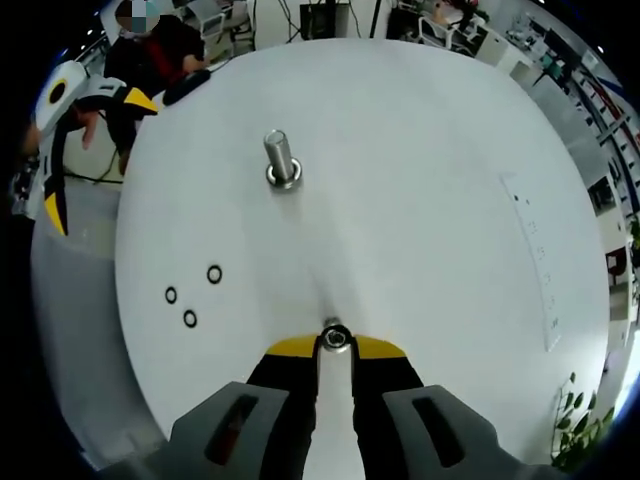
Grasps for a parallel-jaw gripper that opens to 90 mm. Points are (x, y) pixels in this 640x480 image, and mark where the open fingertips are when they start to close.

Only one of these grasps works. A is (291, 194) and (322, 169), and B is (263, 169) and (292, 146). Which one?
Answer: B

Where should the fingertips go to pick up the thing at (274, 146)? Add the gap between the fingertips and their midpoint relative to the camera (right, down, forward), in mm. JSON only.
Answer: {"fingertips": [[259, 167], [302, 153]], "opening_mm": 40, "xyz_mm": [-41, -75, 175]}

